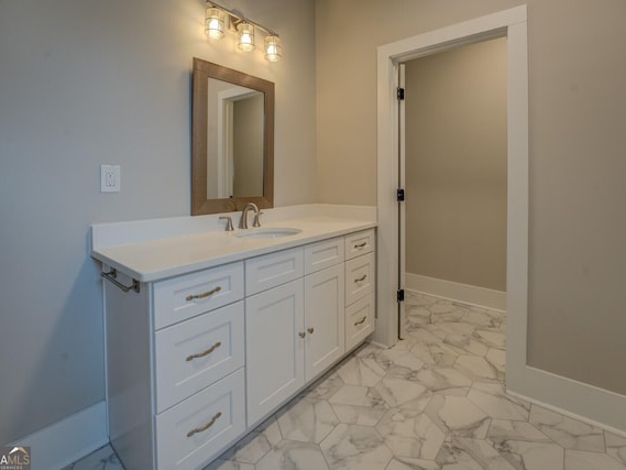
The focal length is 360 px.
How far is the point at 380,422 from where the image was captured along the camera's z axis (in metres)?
1.72

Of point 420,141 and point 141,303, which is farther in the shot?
point 420,141

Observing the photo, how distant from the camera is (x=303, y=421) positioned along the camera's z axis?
1.73 meters

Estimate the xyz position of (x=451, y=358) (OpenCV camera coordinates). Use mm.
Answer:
(901, 802, 2357)

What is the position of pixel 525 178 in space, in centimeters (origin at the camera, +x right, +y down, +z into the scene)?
(108, -29, 184)

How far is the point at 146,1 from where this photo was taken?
65.5 inches

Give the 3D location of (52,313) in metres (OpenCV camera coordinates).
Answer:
(-1.04, 0.31, 1.45)

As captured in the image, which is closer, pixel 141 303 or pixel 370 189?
pixel 141 303

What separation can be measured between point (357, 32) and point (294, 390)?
2285mm

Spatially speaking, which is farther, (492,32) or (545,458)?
(492,32)

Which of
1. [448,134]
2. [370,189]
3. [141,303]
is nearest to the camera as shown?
[141,303]

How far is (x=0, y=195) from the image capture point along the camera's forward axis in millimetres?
1303

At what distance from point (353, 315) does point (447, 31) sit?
1749 mm

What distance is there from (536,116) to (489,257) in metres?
1.70

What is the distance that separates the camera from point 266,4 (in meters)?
2.27

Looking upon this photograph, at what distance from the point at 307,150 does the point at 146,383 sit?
1.92 m

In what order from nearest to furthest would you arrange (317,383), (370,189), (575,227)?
(575,227), (317,383), (370,189)

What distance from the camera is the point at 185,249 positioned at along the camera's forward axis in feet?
4.98

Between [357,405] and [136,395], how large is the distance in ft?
3.48

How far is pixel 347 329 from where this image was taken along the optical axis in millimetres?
2203

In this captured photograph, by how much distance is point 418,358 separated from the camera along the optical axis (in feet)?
7.74

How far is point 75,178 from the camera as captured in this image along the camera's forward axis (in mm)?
1469

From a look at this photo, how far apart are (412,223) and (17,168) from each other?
324 centimetres
